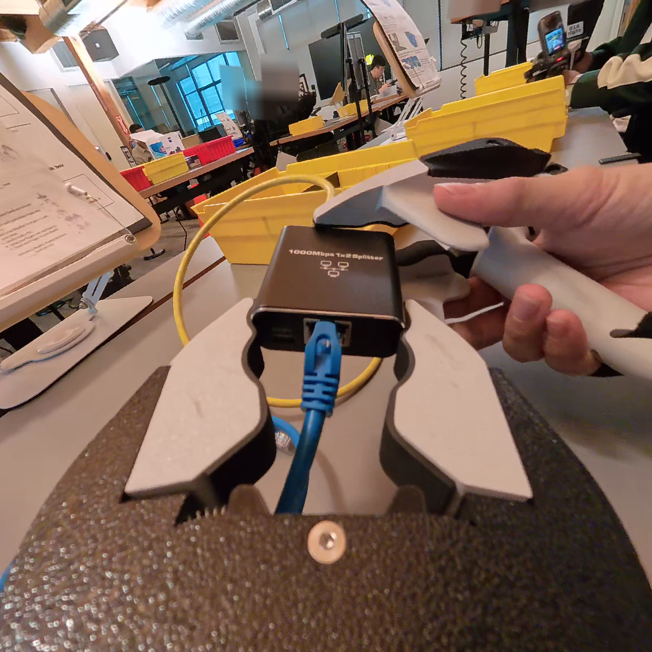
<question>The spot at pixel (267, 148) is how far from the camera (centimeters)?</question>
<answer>342.6cm.</answer>
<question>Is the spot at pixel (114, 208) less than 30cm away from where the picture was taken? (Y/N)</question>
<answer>N.</answer>
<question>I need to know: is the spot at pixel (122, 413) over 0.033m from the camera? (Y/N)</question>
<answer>Y.</answer>
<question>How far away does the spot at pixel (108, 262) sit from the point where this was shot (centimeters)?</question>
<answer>38.6cm.</answer>
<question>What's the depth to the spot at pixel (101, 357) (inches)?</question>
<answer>15.5in.</answer>
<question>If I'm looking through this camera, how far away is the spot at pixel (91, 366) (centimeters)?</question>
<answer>38.1cm.</answer>
